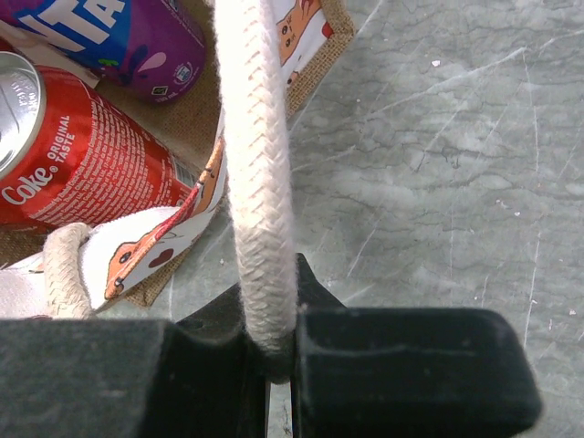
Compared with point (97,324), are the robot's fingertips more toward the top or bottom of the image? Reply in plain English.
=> The robot's fingertips are closer to the top edge than point (97,324).
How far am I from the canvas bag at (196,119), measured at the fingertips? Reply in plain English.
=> Distance from the fingertips to the canvas bag at (196,119): 13.1 cm.
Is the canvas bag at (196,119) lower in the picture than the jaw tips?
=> No.
